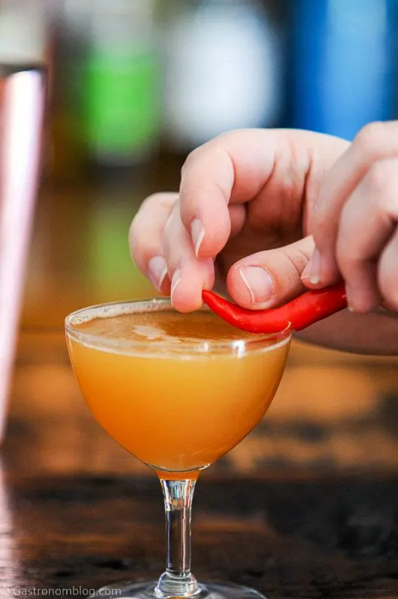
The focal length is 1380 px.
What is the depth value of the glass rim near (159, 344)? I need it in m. 0.513 meters
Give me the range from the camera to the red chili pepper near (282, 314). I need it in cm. 52.8 centimeters
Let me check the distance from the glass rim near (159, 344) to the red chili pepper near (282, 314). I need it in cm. 5.0 centimeters
